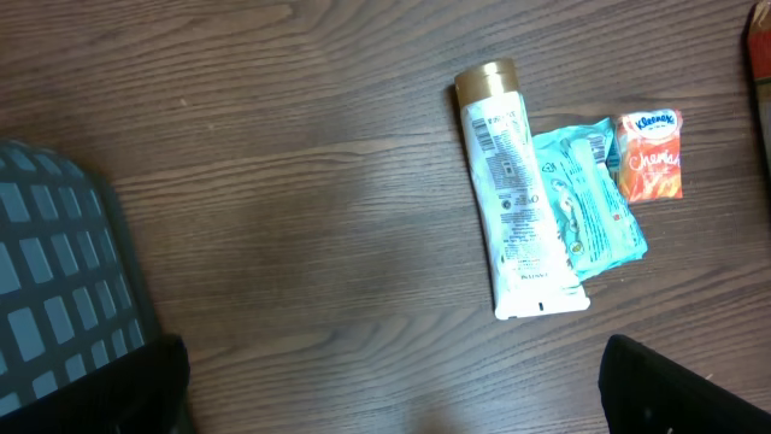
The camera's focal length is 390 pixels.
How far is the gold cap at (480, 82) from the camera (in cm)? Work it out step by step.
Actual size: about 4.5 cm
Opposite edges: (457, 90), (514, 72)
Size in the image = sqrt((514 - 457)^2 + (90 - 72)^2) = 60 px
Distance = focal length * actual size / size in the image = 390 * 4.5 / 60 = 29.2 cm
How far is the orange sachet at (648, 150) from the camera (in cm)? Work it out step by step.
Actual size: about 7.0 cm
Opposite edges: (648, 112), (648, 199)
Size in the image = 199 - 112 = 87 px
Distance = focal length * actual size / size in the image = 390 * 7.0 / 87 = 31.4 cm
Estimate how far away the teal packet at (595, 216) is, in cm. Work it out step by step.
Actual size: about 12.3 cm
Opposite edges: (570, 127), (610, 268)
Size in the image = sqrt((610 - 570)^2 + (268 - 127)^2) = 147 px
Distance = focal length * actual size / size in the image = 390 * 12.3 / 147 = 32.6 cm
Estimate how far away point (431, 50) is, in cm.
33.4
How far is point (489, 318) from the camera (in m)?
0.35
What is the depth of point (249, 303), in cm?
34.7
